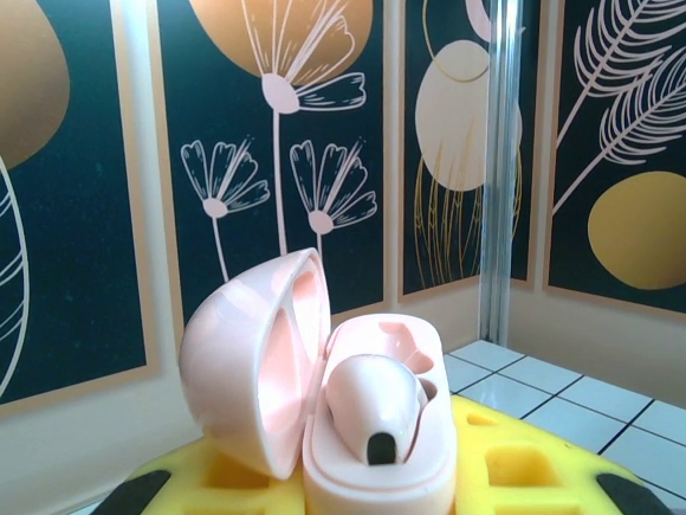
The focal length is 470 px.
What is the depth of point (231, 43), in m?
0.52
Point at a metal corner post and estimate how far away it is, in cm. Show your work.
Position in the image: (498, 110)
Edge pixels: (486, 153), (516, 154)
Size in pixels = √((516 − 486)² + (154 − 153)²) = 30 px
Physical size ≈ 5.2 cm
Distance = focal length × physical size / size in pixels = 470 × 5.2 / 30 = 81.5 cm
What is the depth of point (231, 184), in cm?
54.3
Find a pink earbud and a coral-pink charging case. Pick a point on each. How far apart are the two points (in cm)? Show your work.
Pink earbud: at (376, 398), depth ≈ 6.4 cm
Coral-pink charging case: at (258, 359), depth ≈ 5.9 cm
Offset in the image plane ≈ 1.6 cm
Depth offset = 6.4 − 5.9 = 0.5 cm
Straight-line distance = √(offset in the image plane² + depth offset²) = √(1.6² + 0.5²) = 1.7 cm
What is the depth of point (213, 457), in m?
0.07
